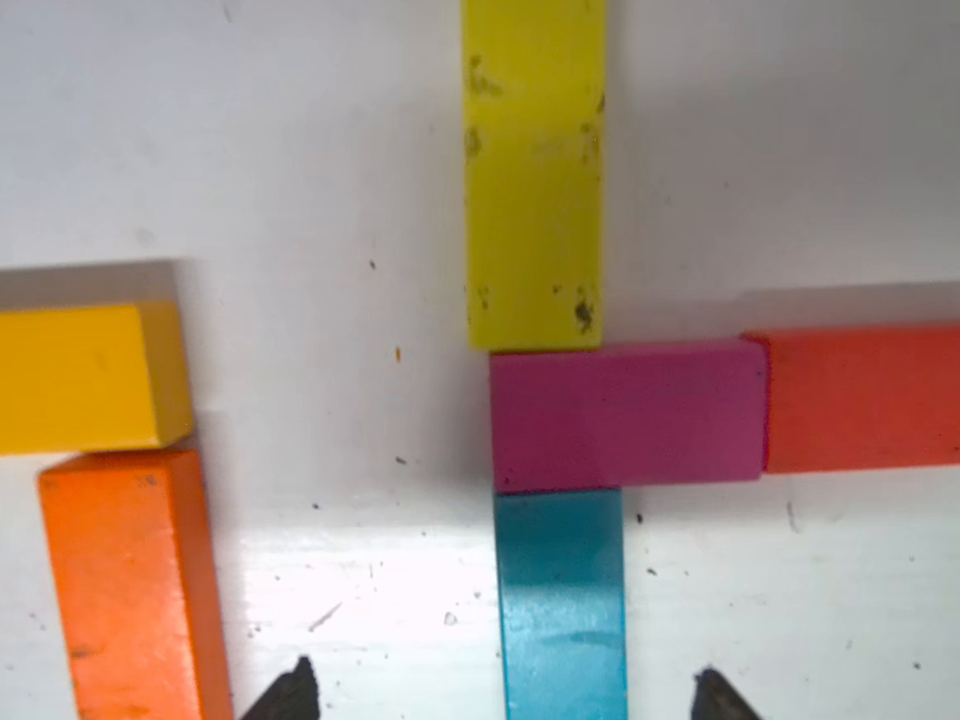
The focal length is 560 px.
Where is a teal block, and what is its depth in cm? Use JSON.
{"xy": [564, 665], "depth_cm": 13.1}
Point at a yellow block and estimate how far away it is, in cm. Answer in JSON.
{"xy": [535, 113], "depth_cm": 11.2}
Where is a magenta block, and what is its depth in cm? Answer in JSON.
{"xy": [627, 416], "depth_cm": 12.2}
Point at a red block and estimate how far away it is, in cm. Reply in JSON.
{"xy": [895, 396], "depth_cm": 12.2}
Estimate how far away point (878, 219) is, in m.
0.130
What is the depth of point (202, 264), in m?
0.126
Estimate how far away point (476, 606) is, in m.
0.143
